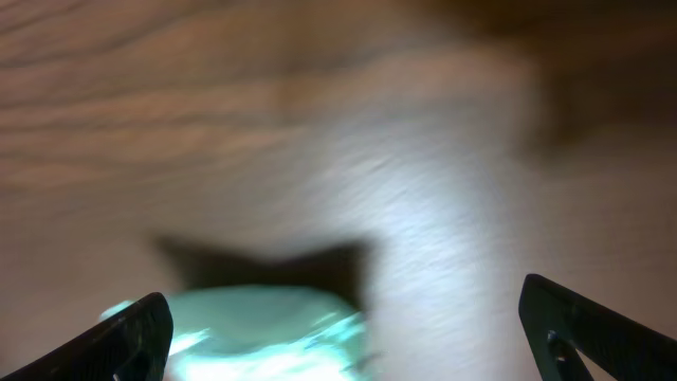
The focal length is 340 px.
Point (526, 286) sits 0.093 m from the camera.
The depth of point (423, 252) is 0.146 m.
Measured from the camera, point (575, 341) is 0.074 m away.
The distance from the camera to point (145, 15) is 0.131 m.
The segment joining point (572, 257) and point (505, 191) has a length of 0.039 m.
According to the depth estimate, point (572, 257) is 0.130 m from the camera.
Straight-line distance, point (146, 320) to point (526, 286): 0.099 m.
